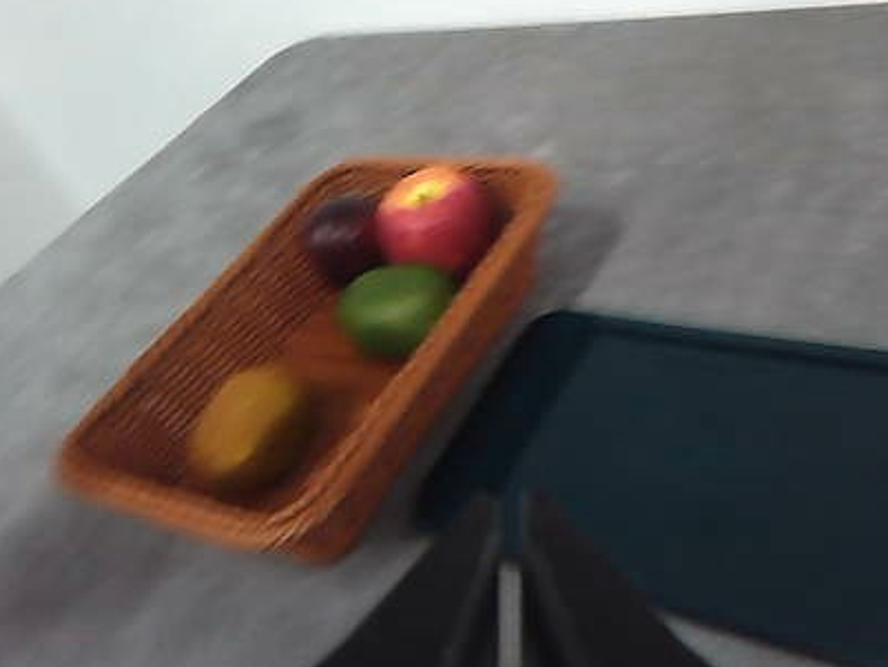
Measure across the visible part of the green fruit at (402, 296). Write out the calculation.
Actual size ≈ 6.1 cm
Edge pixels: (356, 343), (431, 268)
Apparent size = √((431 − 356)² + (343 − 268)²) = 106 px
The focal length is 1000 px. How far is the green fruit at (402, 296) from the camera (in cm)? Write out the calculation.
Distance from the camera = focal length × actual size / apparent size = 1000 × 6.1 / 106 = 57.5 cm
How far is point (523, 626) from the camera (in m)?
0.111
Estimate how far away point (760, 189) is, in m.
0.622
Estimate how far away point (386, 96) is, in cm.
89.9
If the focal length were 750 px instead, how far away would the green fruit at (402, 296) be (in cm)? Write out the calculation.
Distance from the camera = focal length × actual size / apparent size = 750 × 6.1 / 106 = 43.2 cm
